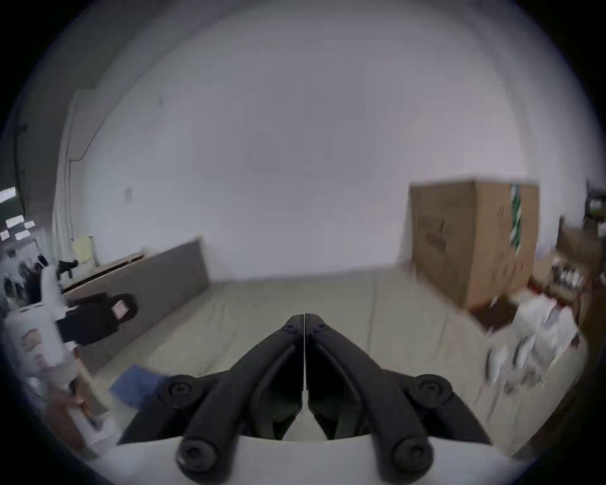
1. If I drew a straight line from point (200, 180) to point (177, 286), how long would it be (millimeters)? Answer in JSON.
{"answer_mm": 774}
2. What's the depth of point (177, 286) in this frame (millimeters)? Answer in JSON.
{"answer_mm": 941}
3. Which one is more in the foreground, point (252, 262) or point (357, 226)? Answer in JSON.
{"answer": "point (357, 226)"}
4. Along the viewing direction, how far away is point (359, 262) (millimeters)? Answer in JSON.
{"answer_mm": 1125}
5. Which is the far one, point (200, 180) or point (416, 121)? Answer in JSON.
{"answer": "point (200, 180)"}
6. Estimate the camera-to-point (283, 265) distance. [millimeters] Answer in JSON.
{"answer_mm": 1208}
